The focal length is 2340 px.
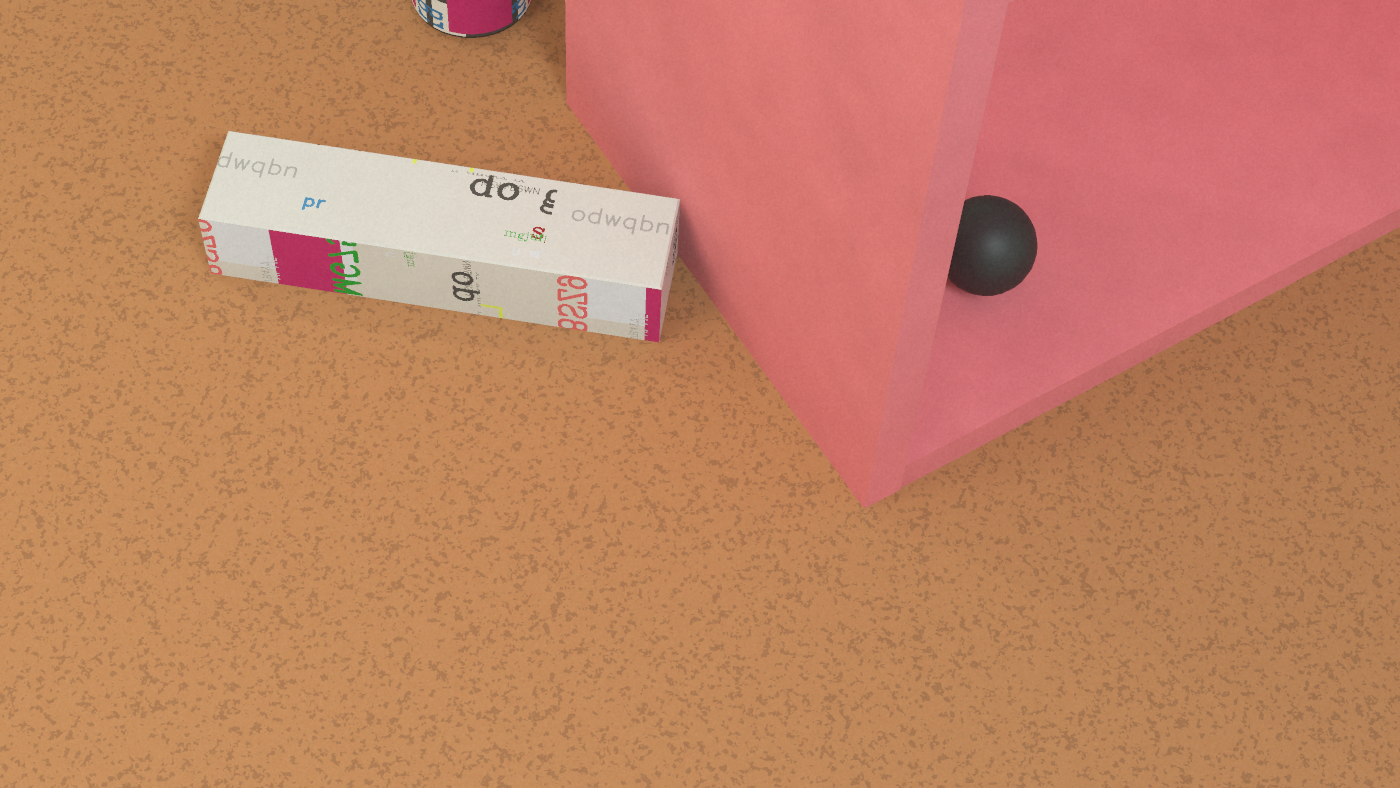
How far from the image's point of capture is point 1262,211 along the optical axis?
3.171ft

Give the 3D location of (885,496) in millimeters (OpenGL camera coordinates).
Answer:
(72, -40, -905)

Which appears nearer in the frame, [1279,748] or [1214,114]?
[1279,748]

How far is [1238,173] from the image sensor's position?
97.7 cm

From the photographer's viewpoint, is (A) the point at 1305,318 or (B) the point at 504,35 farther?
(B) the point at 504,35

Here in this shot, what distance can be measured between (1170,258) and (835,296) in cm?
18.5

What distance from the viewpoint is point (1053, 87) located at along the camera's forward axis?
998mm

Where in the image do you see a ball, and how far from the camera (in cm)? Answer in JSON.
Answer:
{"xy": [992, 246], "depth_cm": 90.7}

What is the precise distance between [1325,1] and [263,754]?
0.561m

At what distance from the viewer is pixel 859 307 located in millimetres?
821

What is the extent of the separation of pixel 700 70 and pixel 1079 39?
0.230 m

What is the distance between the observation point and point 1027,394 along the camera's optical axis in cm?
91.3

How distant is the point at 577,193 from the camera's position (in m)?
0.930

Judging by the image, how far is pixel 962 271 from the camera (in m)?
0.914

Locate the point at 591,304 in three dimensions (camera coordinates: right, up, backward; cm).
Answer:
(-4.3, 3.5, -92.4)

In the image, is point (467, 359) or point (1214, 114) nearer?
point (467, 359)

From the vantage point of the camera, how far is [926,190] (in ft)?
2.409

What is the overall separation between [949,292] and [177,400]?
0.308 m
